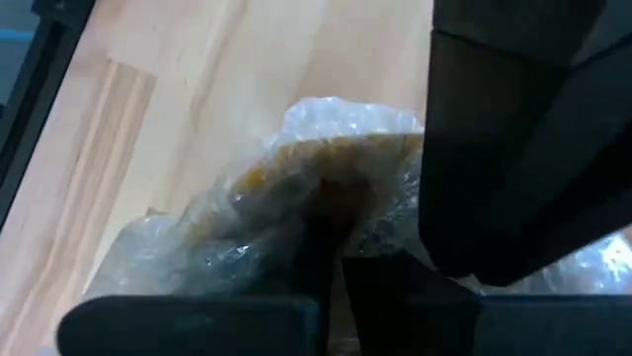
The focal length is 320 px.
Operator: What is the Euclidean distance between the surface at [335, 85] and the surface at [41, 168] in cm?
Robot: About 10.1 cm
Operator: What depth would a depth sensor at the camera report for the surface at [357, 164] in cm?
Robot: About 8.9 cm
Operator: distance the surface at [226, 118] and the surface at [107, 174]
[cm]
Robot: About 4.4 cm
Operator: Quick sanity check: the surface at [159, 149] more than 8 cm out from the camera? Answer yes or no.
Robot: Yes
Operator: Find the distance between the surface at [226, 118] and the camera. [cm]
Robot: About 10.6 cm
